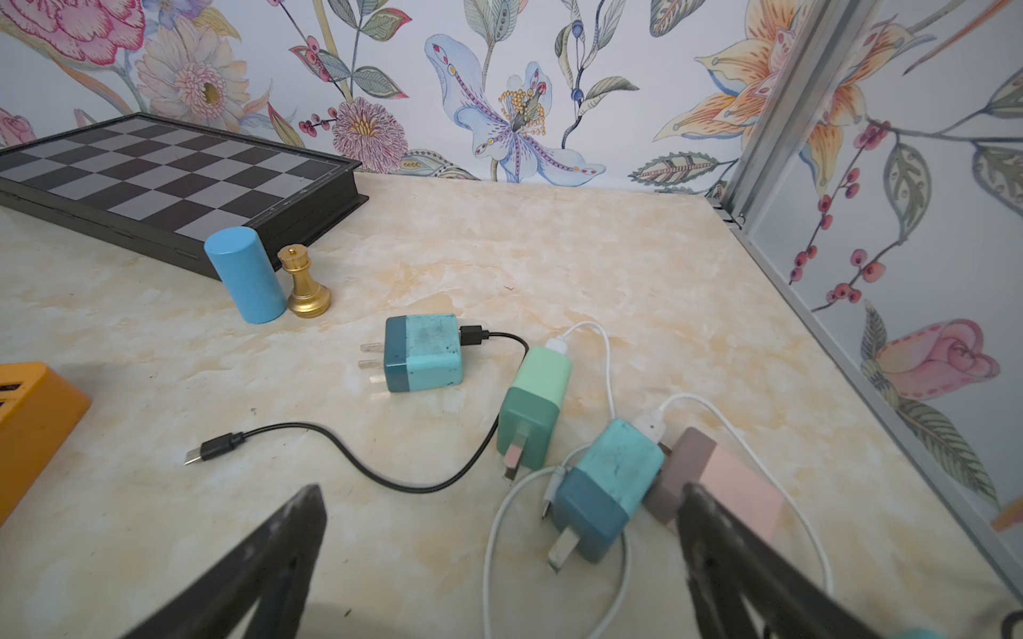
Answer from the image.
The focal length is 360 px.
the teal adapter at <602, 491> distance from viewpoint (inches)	5.6
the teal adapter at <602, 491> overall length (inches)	3.0
